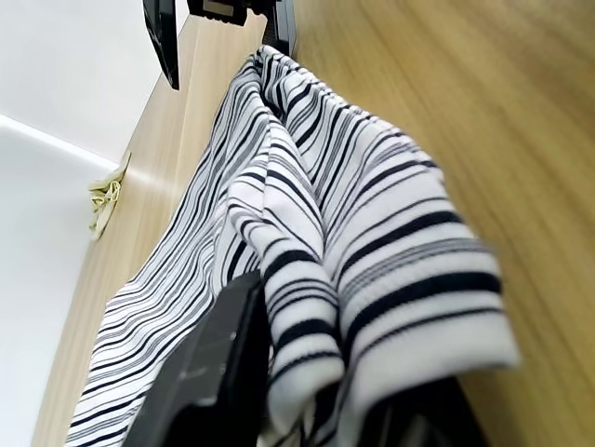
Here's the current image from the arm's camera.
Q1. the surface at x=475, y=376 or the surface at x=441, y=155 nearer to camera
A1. surface at x=475, y=376

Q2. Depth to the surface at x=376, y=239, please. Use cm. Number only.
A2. 7.2

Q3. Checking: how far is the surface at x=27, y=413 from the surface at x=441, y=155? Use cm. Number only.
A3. 74.5

